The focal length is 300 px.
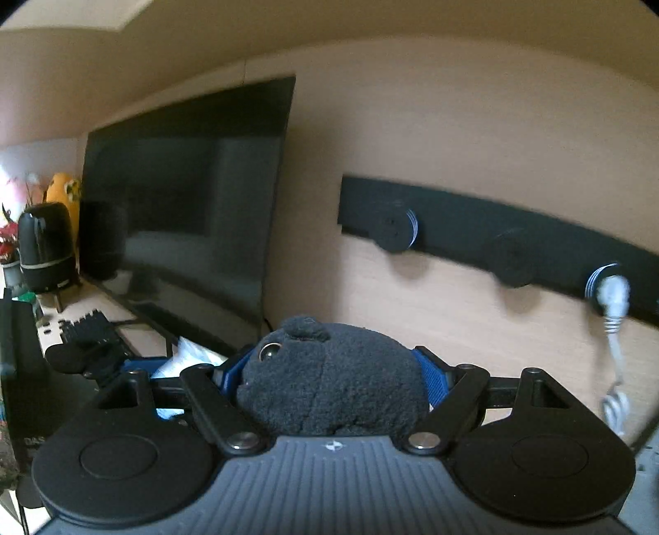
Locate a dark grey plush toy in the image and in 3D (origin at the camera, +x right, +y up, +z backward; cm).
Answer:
(329,378), at (-0.1, -3.3, -9.5)

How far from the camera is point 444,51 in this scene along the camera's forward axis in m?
0.289

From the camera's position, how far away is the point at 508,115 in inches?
10.75

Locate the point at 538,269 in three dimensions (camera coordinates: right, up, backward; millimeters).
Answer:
(223, 5, -281)

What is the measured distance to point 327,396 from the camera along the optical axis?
0.089 metres

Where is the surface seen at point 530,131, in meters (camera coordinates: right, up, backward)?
(0.220, 0.161, -0.264)

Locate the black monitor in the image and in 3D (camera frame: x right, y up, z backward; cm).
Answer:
(185,197), at (-21.2, 10.9, -39.3)

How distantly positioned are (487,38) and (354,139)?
22.9 cm

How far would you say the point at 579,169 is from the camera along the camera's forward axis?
244 millimetres

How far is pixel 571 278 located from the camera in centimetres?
26.4

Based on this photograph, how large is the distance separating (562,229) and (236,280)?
0.384m

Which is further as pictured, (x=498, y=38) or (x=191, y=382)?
(x=498, y=38)

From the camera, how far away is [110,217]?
0.523m

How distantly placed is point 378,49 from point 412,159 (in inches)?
6.61

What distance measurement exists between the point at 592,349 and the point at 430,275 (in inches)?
9.64

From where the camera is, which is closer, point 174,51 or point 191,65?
point 174,51

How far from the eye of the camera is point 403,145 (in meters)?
0.349

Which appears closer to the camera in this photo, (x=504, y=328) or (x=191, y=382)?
(x=191, y=382)

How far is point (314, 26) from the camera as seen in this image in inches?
12.32
